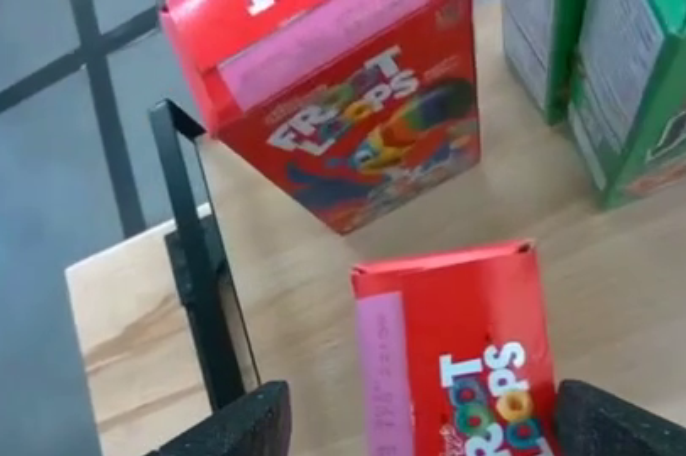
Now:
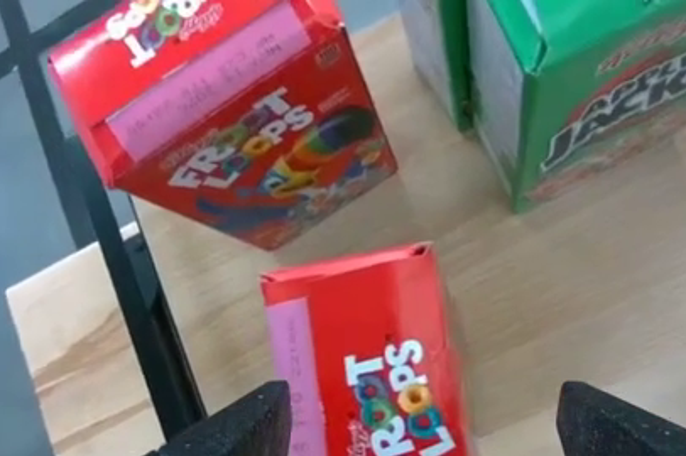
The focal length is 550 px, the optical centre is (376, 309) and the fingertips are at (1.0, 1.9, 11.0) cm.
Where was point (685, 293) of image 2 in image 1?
out of view
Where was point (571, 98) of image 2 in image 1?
out of view
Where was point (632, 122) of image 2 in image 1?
out of view
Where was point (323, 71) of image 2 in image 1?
[439, 33]
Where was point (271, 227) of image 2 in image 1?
[350, 207]
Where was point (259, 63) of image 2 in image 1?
[380, 15]
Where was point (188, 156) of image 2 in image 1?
[292, 112]
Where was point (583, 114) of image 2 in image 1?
out of view
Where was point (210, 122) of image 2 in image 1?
[321, 76]
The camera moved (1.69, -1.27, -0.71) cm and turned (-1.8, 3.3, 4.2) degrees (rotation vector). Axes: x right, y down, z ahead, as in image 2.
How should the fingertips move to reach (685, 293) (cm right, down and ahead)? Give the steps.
Same point in image 1: out of view, so can't triangulate
Depth: about 22.0 cm
Right of the camera: about 12.5 cm
Down from the camera: about -0.7 cm
Offset = (right, down, depth) - fingertips = (12.5, -0.7, 22.0) - (1.0, 1.9, 11.0) = (11.5, -2.6, 11.0) cm
Between the fingers? no
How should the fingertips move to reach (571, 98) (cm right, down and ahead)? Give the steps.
Same point in image 1: out of view, so can't triangulate
Depth: about 14.5 cm
Right of the camera = (x - centre x) * depth / focal length = (571 - 376) * 14.5 / 550 = 5.1 cm
Down from the camera = (y - centre y) * depth / focal length = (98 - 309) * 14.5 / 550 = -5.6 cm
Offset = (right, down, depth) - fingertips = (5.1, -5.6, 14.5) - (1.0, 1.9, 11.0) = (4.1, -7.5, 3.5) cm
Between the fingers? no
